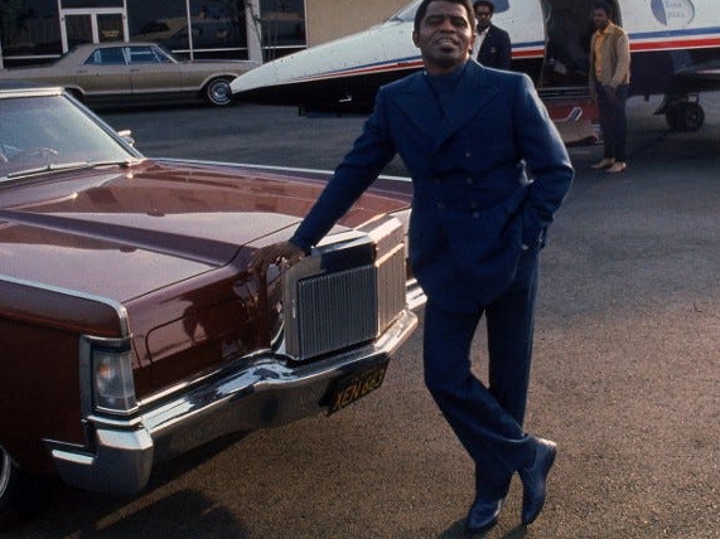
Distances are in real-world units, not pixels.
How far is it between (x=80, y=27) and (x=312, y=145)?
552 inches

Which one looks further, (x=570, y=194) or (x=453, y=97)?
(x=570, y=194)

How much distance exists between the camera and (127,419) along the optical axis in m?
2.90

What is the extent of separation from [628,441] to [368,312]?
4.22ft

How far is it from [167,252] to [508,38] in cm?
723

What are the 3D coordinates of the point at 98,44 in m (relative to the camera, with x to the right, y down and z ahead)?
(-5.51, -4.79, 19.82)

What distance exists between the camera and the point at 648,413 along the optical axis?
4124 millimetres

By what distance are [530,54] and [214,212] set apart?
8.12 metres

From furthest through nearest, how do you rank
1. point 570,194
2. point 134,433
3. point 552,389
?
point 570,194
point 552,389
point 134,433

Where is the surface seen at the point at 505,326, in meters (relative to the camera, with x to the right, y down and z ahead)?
(0.50, 0.20, 3.14)

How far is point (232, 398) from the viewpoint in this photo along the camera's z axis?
3.11 meters

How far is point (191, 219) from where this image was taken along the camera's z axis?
380cm

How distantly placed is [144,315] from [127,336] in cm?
11

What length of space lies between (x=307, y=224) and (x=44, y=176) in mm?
1950

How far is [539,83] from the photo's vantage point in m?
11.4

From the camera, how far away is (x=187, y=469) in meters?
3.92

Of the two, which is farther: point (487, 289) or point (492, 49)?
point (492, 49)

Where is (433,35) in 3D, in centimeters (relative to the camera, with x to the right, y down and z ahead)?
(24, -77, 299)

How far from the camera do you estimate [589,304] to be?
18.8 feet

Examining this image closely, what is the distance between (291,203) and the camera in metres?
4.11

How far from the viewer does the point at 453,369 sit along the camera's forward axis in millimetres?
3122

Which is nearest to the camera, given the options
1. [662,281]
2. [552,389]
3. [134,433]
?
[134,433]

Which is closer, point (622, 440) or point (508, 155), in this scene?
point (508, 155)
